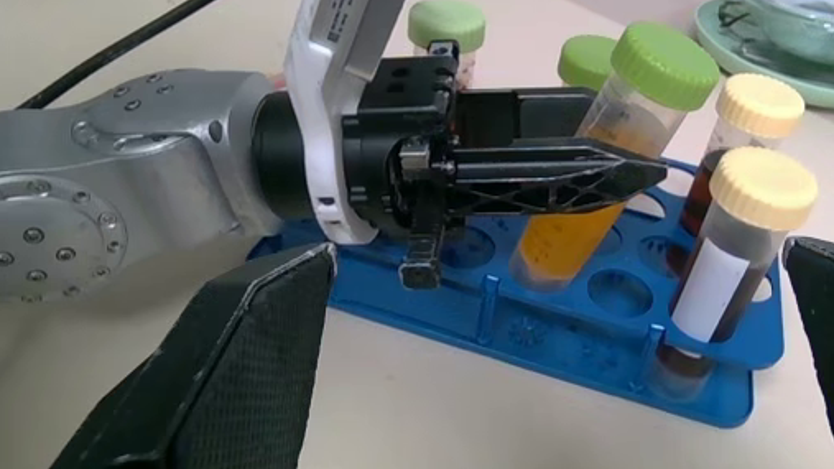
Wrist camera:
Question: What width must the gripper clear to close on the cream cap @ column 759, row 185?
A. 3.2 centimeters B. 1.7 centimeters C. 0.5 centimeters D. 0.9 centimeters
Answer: A

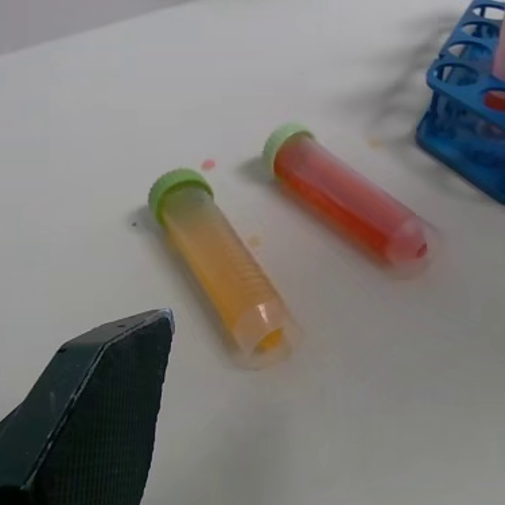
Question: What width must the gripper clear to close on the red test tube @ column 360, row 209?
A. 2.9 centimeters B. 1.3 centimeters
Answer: A

